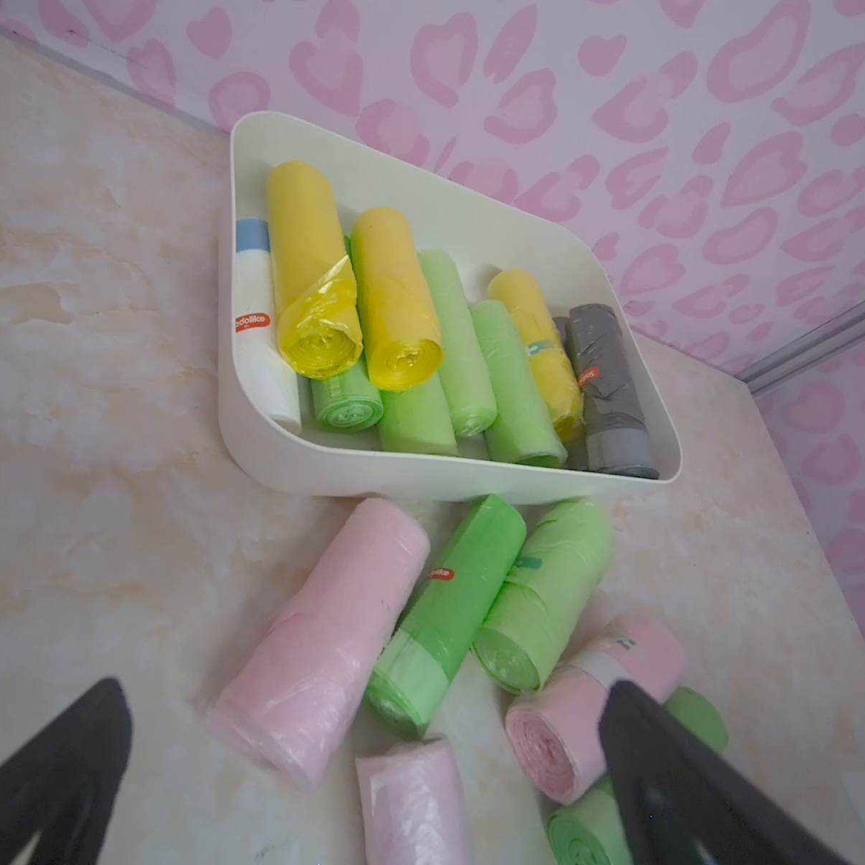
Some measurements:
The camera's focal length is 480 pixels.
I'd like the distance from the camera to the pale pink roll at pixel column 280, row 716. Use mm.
Looks like 206mm.
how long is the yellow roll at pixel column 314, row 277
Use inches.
Looks like 5.4in.
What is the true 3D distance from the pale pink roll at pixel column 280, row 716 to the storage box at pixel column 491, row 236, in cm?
Somewhere around 41.4cm.
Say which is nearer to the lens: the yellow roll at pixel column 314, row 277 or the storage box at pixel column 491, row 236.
The yellow roll is closest.
